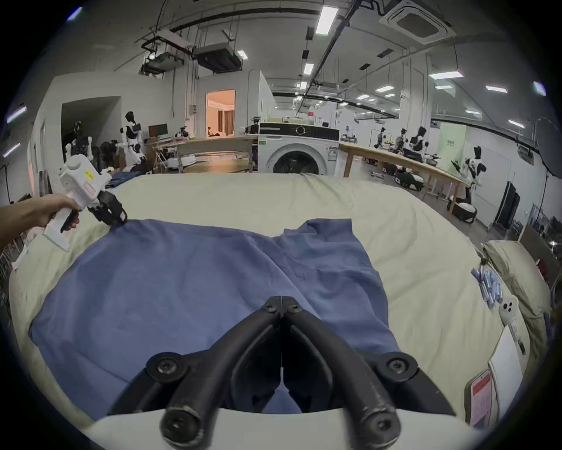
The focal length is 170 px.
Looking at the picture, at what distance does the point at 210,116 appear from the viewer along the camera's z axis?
5452 mm

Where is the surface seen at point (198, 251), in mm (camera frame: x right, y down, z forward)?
(-145, 47, 270)

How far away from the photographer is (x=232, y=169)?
1.45 metres

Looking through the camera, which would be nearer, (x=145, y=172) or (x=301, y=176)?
(x=301, y=176)

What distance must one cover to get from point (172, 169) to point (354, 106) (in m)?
7.69

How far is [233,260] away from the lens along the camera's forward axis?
0.850 ft

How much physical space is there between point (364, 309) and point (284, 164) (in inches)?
45.83

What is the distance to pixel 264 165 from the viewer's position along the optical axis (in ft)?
3.90

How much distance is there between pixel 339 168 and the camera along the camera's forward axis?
4.042 ft

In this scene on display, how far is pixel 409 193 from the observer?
0.75m

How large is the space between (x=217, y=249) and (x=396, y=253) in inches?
14.46

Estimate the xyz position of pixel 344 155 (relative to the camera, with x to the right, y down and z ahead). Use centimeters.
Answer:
(50.2, -54.6, 117.7)

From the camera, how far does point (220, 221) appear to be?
1.255 feet

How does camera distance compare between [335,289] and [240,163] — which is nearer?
[335,289]

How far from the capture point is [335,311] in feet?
0.62

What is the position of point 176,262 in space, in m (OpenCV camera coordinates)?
(-0.179, 0.063, 0.245)

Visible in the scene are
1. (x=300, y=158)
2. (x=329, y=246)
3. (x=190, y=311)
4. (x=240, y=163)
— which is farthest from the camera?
(x=240, y=163)

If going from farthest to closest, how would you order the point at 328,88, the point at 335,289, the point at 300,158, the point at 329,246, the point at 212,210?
the point at 328,88, the point at 300,158, the point at 212,210, the point at 329,246, the point at 335,289

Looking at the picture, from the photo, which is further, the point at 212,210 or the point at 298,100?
the point at 298,100

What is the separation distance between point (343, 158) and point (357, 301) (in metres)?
1.23

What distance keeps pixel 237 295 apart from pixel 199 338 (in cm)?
7.8

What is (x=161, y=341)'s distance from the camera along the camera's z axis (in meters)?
0.14

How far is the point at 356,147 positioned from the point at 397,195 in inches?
22.42
